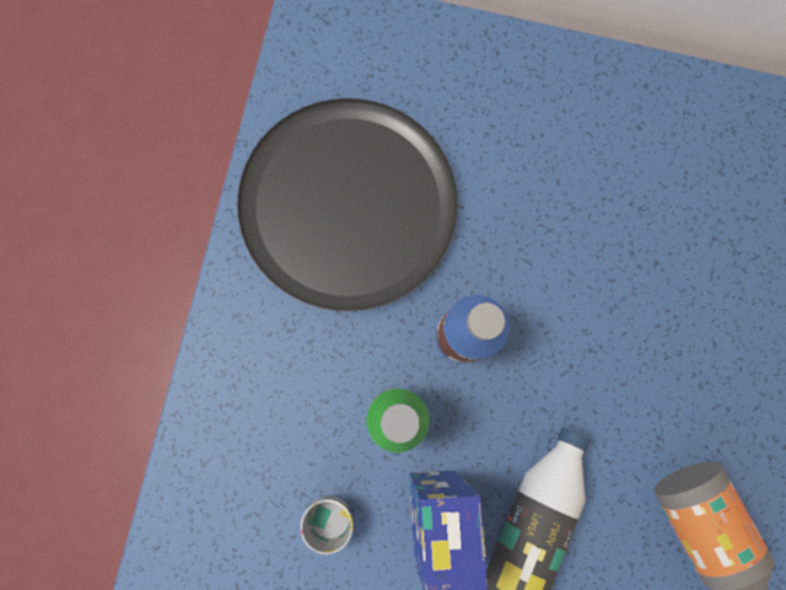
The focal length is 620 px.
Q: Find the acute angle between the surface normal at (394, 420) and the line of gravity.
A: About 0 degrees
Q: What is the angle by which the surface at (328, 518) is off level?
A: About 0 degrees
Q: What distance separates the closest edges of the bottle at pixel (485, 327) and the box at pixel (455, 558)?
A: About 11.0 centimeters
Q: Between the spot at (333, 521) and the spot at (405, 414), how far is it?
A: About 20.0 centimeters
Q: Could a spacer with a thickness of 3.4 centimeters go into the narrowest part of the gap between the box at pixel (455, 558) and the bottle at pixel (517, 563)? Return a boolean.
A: False
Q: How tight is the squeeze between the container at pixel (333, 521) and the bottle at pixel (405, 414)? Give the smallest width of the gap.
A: About 6.8 centimeters
